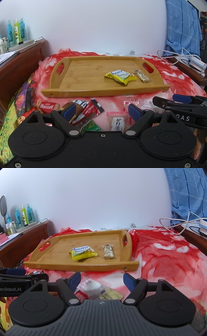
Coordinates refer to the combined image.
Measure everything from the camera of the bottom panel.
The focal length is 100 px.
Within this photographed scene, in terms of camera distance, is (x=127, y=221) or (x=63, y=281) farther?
(x=127, y=221)

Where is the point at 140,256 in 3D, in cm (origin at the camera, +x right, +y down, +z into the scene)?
(10.1, 1.6, 24.5)

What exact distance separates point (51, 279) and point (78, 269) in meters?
0.084

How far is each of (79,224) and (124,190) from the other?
1.339 ft

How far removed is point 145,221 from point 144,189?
23.8cm

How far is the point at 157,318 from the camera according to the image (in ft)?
0.119

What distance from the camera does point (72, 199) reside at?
0.609 meters

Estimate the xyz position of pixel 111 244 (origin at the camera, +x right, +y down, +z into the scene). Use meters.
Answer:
(0.030, -0.022, 0.346)

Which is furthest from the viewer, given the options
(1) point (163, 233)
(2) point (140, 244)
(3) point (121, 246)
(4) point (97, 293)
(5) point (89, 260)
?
(1) point (163, 233)

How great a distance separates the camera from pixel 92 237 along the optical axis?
42.5cm

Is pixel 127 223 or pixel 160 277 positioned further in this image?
pixel 127 223

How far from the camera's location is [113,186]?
1.760 feet

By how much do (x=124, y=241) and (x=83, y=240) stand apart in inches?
7.11

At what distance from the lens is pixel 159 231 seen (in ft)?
1.633

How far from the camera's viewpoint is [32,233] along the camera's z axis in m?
0.499

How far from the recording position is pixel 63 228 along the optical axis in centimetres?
70.6

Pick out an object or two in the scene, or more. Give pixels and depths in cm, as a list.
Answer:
- bamboo tray [90, 240]: 40.2 cm
- yellow snack packet [83, 253]: 26.5 cm

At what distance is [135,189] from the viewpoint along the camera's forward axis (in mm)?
526
